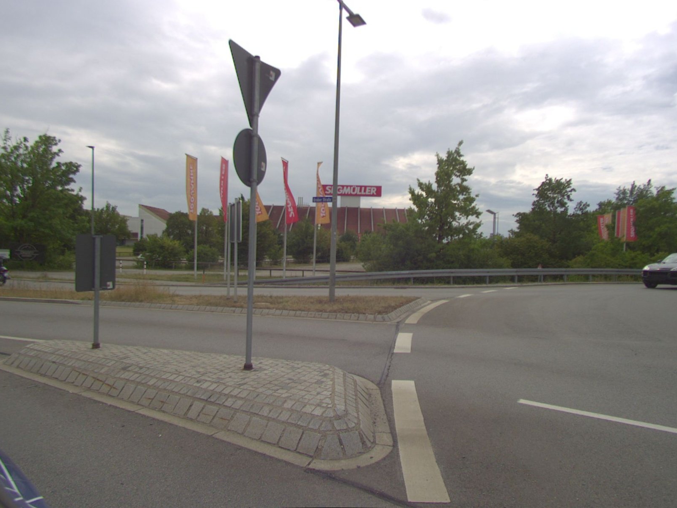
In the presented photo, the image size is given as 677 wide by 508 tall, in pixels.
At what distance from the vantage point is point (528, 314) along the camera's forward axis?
1058 cm

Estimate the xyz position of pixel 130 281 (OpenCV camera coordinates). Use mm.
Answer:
(-12234, 1557, 24759)

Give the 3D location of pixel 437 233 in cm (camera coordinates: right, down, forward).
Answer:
(715, -143, 3065)

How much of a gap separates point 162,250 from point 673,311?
42.5m

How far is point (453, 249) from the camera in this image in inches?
1179

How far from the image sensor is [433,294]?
16080 millimetres

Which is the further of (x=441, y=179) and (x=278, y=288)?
(x=441, y=179)

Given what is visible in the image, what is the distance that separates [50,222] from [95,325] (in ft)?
88.9

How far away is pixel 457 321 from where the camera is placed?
929 cm

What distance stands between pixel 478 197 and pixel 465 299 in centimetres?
1675

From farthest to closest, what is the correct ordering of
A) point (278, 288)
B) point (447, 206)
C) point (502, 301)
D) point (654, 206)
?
point (654, 206) > point (447, 206) > point (278, 288) > point (502, 301)

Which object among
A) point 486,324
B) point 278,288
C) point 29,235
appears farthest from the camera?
point 29,235

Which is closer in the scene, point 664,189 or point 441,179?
point 441,179

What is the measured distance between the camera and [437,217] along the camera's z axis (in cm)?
3121

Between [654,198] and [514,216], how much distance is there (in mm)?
22759

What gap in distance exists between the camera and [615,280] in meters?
24.9

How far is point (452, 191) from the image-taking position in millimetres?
30053

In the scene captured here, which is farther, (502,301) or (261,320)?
(502,301)

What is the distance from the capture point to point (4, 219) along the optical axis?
105 feet

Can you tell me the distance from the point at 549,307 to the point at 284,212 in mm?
19235

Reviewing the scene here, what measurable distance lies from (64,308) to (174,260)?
3473 centimetres

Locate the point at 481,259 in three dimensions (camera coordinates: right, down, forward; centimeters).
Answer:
(1128, 44, 3350)

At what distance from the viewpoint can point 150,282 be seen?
13212mm
